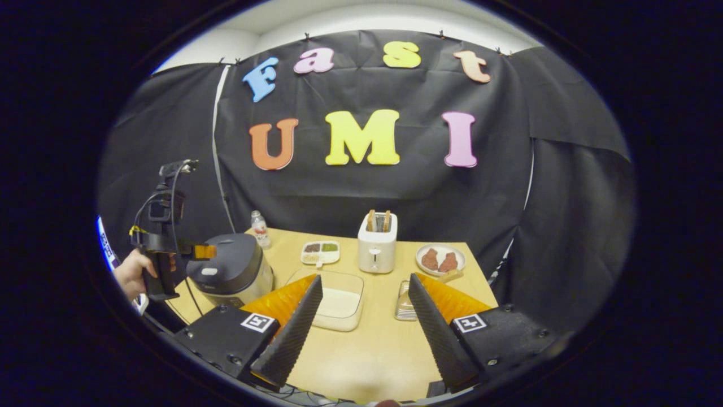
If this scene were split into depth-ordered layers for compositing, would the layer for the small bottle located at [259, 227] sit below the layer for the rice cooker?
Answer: yes
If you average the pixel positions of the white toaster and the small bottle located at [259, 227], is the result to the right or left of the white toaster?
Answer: left
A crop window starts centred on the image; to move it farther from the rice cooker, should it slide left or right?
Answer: right
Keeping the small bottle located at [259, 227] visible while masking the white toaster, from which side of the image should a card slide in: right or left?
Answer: right
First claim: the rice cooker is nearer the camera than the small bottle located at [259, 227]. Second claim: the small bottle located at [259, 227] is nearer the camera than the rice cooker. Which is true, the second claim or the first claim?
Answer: the first claim
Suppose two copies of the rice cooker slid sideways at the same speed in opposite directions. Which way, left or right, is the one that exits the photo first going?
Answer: left
